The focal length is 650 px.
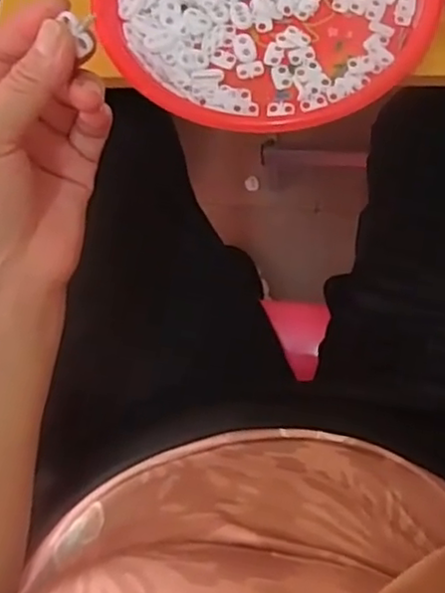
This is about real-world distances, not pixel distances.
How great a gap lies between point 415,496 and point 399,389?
14.0cm

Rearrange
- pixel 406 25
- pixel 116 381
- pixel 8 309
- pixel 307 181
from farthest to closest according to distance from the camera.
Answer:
pixel 307 181 → pixel 116 381 → pixel 406 25 → pixel 8 309

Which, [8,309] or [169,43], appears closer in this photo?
[8,309]

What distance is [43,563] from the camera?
0.413 meters

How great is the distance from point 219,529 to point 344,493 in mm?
69

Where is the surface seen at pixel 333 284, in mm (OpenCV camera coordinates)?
(96, -12, 560)

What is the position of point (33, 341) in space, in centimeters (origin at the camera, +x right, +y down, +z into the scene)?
(-8.1, 1.8, 30.6)

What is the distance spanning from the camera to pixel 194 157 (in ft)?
3.646

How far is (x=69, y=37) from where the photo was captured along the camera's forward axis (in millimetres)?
266

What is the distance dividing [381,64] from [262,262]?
54.1 cm

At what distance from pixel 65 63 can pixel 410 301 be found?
0.328 meters

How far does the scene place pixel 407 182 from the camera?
20.74 inches

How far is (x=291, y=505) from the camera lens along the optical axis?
355 millimetres

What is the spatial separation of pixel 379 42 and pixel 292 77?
6.7 cm

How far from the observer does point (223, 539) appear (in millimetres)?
346

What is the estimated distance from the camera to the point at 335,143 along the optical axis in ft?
2.827

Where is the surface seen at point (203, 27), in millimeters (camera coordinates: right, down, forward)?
(-14, -189, 440)

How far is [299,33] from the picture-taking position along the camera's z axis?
0.430 m

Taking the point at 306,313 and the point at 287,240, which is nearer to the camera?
the point at 306,313

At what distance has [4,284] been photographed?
0.285m

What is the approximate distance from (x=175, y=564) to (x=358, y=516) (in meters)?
0.097

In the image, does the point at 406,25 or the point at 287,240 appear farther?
the point at 287,240

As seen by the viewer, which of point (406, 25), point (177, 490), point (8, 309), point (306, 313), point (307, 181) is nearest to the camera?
point (8, 309)
